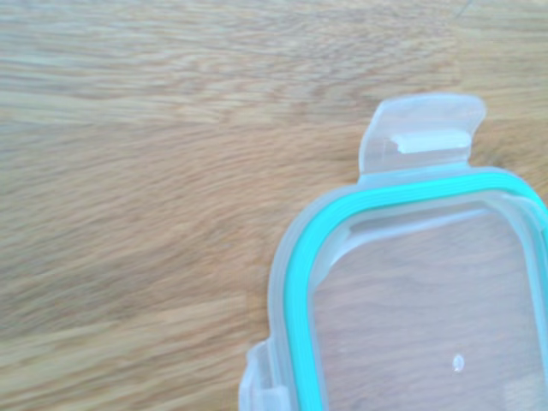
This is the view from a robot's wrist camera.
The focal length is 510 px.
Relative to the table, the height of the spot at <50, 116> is 0.0 cm.
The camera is 13.6 cm above the table.
